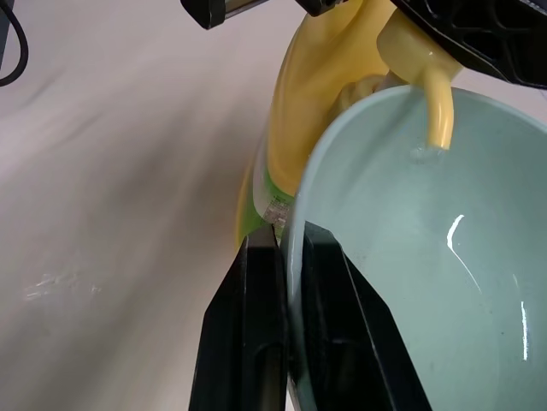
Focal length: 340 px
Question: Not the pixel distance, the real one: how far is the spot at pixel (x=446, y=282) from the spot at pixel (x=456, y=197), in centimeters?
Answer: 3.4 centimeters

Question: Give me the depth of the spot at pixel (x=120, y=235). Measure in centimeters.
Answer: 24.3 centimeters

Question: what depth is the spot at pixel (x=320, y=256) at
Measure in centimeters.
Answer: 7.2 centimeters

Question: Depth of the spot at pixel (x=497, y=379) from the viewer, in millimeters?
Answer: 126 millimeters

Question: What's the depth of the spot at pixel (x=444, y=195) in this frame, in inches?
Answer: 5.2 inches

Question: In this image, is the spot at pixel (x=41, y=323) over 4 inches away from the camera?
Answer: Yes

